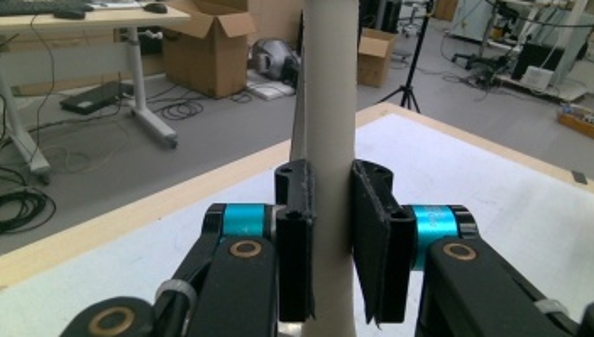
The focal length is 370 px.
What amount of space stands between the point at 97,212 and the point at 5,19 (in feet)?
2.34

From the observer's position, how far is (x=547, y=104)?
3099 mm

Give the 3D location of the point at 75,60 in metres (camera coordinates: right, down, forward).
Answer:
(-1.045, -0.510, 1.722)

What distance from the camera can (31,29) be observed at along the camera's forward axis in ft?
3.91

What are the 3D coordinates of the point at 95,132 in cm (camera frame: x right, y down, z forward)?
(-104.1, -18.3, 188.7)

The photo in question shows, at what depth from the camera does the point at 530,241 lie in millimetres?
514

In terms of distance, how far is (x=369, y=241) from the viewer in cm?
8.3

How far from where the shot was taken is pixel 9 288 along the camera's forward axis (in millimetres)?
357

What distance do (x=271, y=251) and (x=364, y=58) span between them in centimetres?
292.6

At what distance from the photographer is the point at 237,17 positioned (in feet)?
7.27

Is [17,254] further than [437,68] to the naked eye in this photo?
No

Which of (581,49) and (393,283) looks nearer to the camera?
(393,283)

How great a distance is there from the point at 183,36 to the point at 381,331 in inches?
92.15

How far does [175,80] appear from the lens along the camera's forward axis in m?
2.57

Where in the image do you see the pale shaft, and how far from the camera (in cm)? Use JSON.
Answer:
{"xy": [329, 141], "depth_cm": 9.1}

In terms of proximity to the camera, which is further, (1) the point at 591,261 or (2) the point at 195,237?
(1) the point at 591,261

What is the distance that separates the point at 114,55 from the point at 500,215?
187.7 cm

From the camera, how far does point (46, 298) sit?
0.35m
